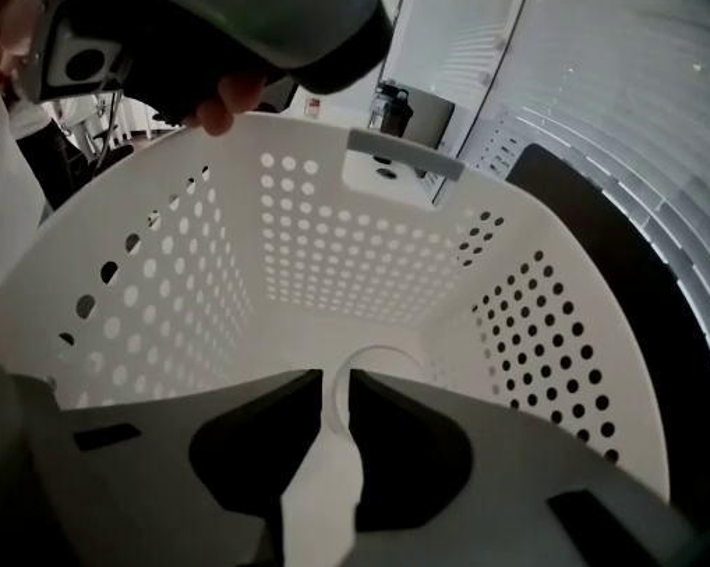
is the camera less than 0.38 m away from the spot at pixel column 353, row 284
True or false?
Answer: True
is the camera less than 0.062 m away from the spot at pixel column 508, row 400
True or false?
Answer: False
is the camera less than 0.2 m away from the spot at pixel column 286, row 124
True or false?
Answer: True
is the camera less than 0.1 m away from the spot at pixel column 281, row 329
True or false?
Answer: False
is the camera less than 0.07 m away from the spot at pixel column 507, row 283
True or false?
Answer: False
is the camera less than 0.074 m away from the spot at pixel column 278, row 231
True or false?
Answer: False
